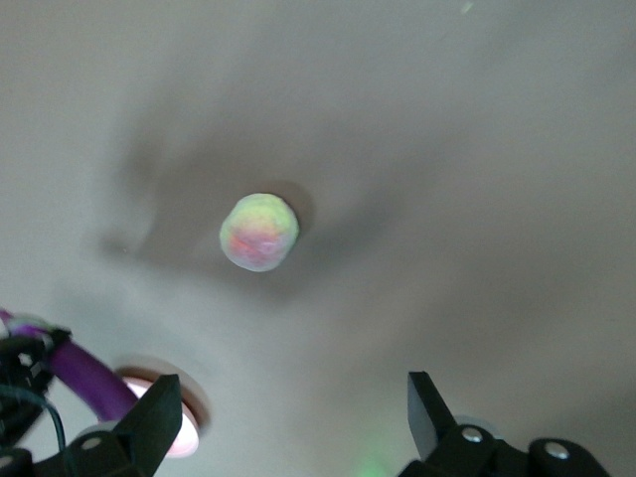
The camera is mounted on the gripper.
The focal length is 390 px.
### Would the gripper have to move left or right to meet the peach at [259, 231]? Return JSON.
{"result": "left"}

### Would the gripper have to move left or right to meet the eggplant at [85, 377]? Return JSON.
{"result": "left"}

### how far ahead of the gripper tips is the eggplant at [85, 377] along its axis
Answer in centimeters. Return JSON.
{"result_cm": 22.3}

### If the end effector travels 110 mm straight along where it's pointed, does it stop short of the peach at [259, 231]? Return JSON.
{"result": true}

